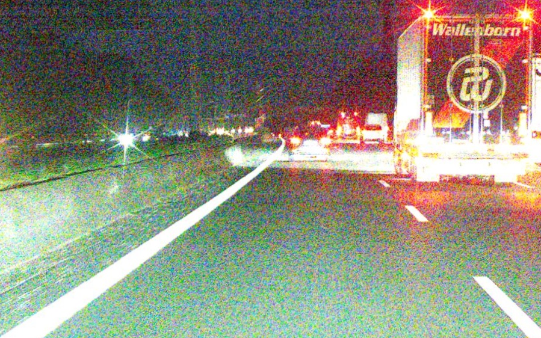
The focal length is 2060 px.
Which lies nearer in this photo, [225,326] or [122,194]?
[225,326]

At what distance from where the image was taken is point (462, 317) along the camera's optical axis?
16702mm

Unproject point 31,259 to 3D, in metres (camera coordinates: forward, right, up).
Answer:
(21.59, -2.49, -0.94)

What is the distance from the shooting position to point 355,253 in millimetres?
24648

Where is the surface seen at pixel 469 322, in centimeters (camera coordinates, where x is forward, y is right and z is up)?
(1598, 154, -118)

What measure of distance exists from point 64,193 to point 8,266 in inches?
208

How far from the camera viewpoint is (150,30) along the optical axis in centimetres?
7882

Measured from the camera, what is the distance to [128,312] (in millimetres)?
17052

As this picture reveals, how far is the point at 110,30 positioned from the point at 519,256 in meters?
56.0

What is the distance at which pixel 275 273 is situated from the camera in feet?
69.9

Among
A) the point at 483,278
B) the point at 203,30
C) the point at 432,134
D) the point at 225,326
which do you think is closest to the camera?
the point at 225,326

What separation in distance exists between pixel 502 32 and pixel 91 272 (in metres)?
25.6

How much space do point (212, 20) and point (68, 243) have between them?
53.7 m

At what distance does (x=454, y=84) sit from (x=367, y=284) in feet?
86.3

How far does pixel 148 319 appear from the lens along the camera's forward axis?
54.0 ft

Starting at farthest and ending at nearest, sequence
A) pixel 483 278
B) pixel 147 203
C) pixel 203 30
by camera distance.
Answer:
pixel 203 30
pixel 147 203
pixel 483 278

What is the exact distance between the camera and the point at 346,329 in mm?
15702

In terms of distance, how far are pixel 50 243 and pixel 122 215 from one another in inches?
296

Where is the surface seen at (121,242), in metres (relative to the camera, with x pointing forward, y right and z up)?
(26.44, -1.90, -0.94)

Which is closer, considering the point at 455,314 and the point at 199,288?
the point at 455,314

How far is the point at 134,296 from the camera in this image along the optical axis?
1862cm

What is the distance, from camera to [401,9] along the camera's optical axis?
45.7 metres
